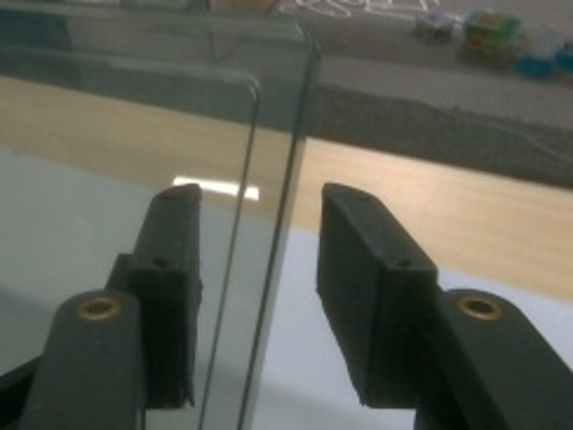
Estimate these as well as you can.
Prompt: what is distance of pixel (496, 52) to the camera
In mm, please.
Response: 1635 millimeters

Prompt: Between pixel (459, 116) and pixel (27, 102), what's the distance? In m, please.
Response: 1.399 meters

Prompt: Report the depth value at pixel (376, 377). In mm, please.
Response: 83 millimeters

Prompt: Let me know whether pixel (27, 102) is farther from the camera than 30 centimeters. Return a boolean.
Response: False

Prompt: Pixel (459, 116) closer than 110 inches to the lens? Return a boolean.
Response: True

